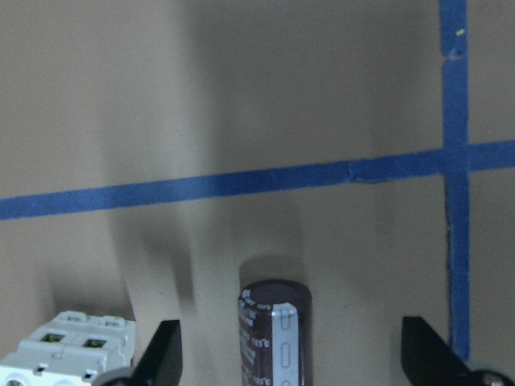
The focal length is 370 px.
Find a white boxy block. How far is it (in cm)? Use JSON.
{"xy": [65, 350], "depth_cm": 14.6}
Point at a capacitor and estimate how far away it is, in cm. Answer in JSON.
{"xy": [273, 330], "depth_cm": 14.0}
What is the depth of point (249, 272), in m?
0.17
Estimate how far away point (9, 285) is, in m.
0.17
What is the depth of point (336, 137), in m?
0.15
